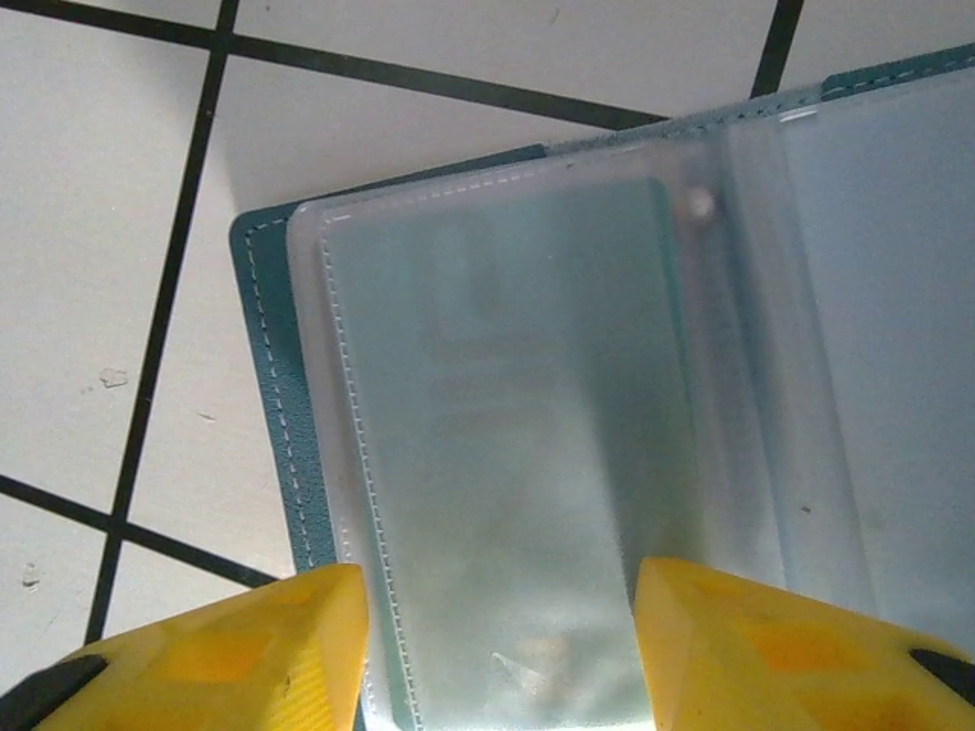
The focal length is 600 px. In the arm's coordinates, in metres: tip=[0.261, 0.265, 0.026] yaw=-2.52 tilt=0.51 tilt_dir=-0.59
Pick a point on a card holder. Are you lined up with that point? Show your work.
Card holder: pixel (274, 381)
Going straight down, the gripper lands at: (515, 565)
Gap right in the picture ≈ -0.045 m
Gap up in the picture ≈ 0.033 m
Picture right, in the arm's axes = (cos(yaw), sin(yaw)) = (cos(-2.52), sin(-2.52)) = (-0.813, -0.582)
Picture up, in the arm's axes = (-sin(yaw), cos(yaw)) = (0.582, -0.813)
Move = gap right × picture right + gap up × picture up = -0.045 × (-0.813, -0.582) + 0.033 × (0.582, -0.813) = (0.056, -0.001) m
Goal = tip + move = (0.261, 0.265) + (0.056, -0.001) = (0.317, 0.264) m
Distance to move = √(0.056² + (-0.001)²) = 0.056 m
Lined up (within 0.02 m)? 0.056 ≥ 0.02, so no
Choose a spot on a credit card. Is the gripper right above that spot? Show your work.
Credit card: pixel (503, 396)
Going straight down, the gripper lands at: (515, 565)
Gap right in the picture ≈ -0.001 m
Gap up in the picture ≈ 0.030 m
Picture right, in the arm's axes = (cos(yaw), sin(yaw)) = (cos(-2.52), sin(-2.52)) = (-0.813, -0.582)
Picture up, in the arm's axes = (-sin(yaw), cos(yaw)) = (0.582, -0.813)
Move = gap right × picture right + gap up × picture up = -0.001 × (-0.813, -0.582) + 0.030 × (0.582, -0.813) = (0.018, -0.024) m
Goal = tip + move = (0.261, 0.265) + (0.018, -0.024) = (0.279, 0.241) m
Distance to move = √(0.018² + (-0.024)²) = 0.030 m
Lined up (within 0.02 m)? 0.030 ≥ 0.02, so no
